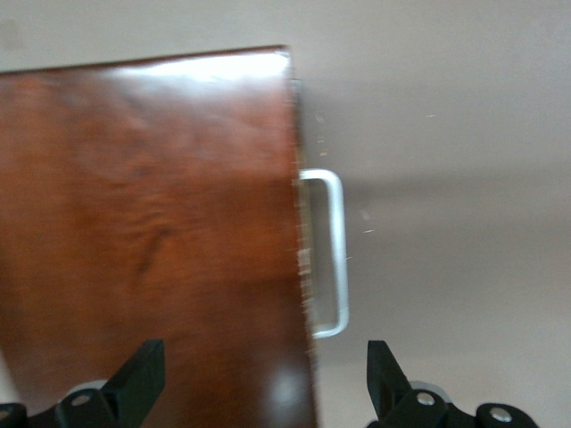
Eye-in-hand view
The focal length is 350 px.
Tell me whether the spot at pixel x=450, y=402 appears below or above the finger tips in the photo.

Below.

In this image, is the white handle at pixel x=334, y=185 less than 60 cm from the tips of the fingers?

Yes.

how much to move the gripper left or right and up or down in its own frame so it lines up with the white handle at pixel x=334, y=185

7.0 cm right; 8.0 cm up.

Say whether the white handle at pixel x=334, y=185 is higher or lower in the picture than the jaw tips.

Higher.

